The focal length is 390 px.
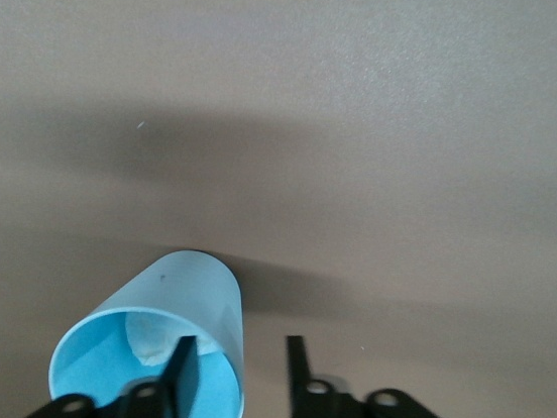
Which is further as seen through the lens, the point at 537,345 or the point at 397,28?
the point at 537,345

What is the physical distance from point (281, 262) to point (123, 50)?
0.454ft

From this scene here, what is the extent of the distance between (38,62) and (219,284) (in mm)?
147

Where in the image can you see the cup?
(160, 318)

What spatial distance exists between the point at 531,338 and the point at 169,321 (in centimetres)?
21.0

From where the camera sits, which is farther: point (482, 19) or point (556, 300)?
point (556, 300)

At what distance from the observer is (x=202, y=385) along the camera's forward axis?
191 mm

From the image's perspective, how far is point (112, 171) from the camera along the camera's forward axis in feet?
0.692

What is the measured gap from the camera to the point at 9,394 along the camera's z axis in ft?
0.837

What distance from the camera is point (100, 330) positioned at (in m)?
0.189

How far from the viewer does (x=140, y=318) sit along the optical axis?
211mm

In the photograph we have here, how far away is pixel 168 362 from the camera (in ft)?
0.447

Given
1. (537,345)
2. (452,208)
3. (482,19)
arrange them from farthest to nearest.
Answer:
(537,345) > (452,208) > (482,19)

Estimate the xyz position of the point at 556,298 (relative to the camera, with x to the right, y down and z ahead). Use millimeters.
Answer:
(158, 51, 223)

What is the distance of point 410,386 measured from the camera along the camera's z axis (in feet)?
0.796

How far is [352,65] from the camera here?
0.632 ft

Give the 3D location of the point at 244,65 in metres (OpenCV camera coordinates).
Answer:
(-0.017, -0.072, 0.194)

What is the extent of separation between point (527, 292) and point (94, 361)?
0.234 m
